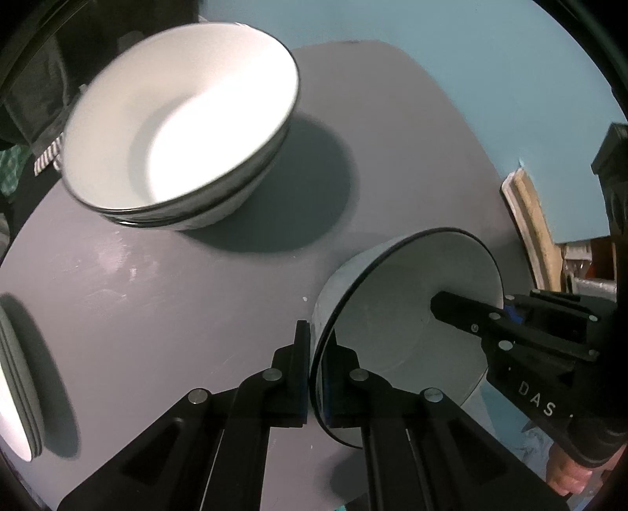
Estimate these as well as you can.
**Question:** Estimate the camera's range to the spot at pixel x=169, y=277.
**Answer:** 13.1 cm.

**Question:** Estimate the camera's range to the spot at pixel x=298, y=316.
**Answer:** 14.7 cm.

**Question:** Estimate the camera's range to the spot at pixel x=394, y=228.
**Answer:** 16.8 cm.

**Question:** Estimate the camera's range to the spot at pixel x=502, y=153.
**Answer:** 18.9 cm.

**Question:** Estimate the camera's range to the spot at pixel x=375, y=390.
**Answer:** 6.7 cm.

